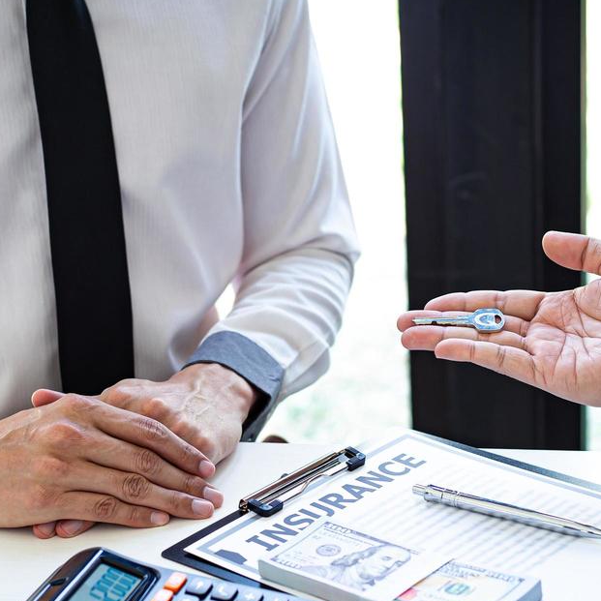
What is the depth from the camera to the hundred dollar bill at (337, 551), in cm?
105.3
